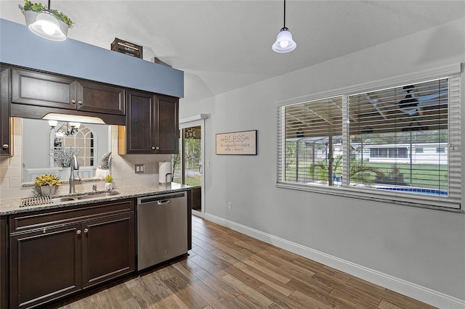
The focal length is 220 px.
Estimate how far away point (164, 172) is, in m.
3.205
